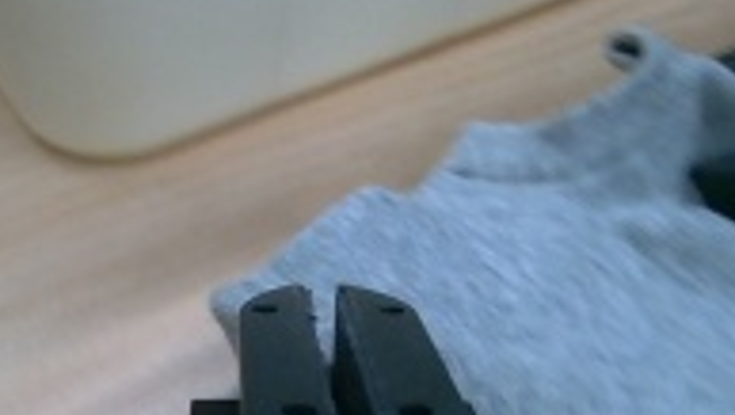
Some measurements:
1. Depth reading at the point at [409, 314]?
Maybe 97 mm.
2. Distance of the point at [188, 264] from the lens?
172 mm from the camera.
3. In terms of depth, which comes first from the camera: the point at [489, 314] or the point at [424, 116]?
The point at [489, 314] is in front.
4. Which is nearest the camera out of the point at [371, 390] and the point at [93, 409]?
The point at [371, 390], I think.
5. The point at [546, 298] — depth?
Depth: 162 mm.
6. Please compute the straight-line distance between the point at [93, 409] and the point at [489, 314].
75 mm
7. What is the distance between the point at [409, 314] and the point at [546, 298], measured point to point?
They're about 71 mm apart.
